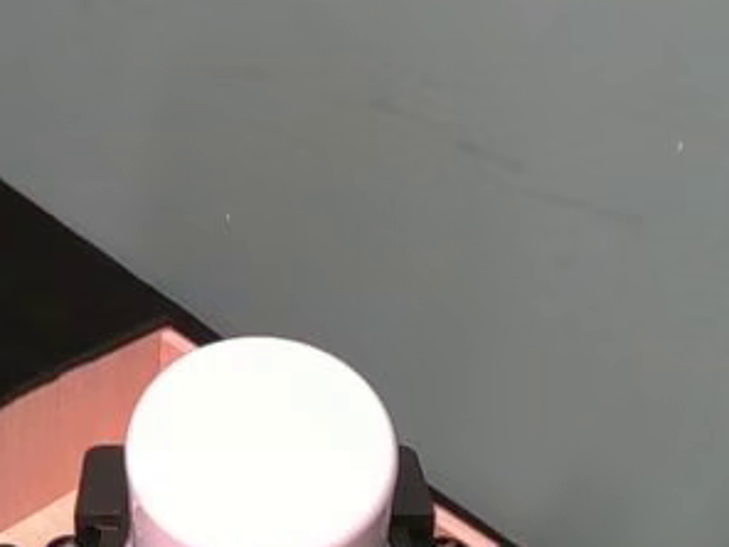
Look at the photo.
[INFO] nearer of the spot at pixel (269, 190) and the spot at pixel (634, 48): the spot at pixel (634, 48)
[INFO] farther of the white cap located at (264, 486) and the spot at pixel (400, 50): the spot at pixel (400, 50)
